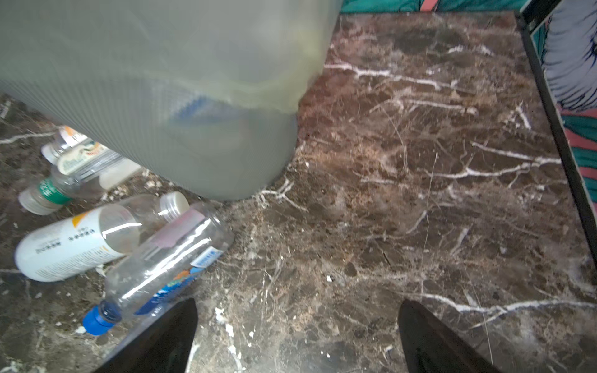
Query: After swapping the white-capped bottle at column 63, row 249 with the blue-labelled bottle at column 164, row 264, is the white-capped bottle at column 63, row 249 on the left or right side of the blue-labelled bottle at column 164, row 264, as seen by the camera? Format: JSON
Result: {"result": "right"}
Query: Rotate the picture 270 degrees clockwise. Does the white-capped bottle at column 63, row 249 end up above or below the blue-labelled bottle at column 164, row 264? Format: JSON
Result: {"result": "below"}
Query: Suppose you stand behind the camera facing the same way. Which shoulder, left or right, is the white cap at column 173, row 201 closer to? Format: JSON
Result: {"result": "left"}
